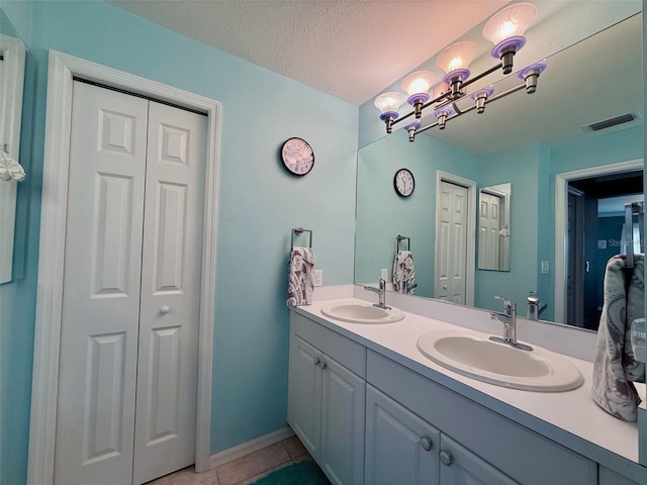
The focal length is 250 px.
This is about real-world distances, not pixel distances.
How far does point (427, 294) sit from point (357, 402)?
71 cm

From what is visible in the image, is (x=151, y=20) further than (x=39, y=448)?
Yes

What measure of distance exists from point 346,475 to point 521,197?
144cm

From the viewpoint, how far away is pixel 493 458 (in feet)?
2.11

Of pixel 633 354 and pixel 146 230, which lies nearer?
pixel 633 354

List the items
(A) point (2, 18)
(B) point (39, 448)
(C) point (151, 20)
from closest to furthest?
(A) point (2, 18) < (B) point (39, 448) < (C) point (151, 20)

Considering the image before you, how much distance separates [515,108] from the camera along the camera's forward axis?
1.13 m

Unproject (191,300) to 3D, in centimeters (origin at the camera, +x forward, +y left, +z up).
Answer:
(141, 74, -33)

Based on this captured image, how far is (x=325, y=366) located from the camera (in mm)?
1275

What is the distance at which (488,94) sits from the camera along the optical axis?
1206mm

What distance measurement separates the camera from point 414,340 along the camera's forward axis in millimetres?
1038

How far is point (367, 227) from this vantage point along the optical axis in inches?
73.5

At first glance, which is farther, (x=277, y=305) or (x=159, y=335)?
(x=277, y=305)

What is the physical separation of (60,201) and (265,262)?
0.96m

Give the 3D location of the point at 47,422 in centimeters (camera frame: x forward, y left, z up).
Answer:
(107, 118, -77)

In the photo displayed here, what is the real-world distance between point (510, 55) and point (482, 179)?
0.50 m

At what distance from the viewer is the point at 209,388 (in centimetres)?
139

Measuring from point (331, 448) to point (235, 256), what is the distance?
110 centimetres

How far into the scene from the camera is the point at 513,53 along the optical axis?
39.4 inches

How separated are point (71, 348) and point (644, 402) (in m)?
1.90

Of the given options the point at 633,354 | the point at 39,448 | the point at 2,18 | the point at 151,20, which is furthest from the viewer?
the point at 151,20

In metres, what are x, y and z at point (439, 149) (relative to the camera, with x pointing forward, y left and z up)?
(1.46, -0.67, 0.54)

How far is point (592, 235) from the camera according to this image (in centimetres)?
91
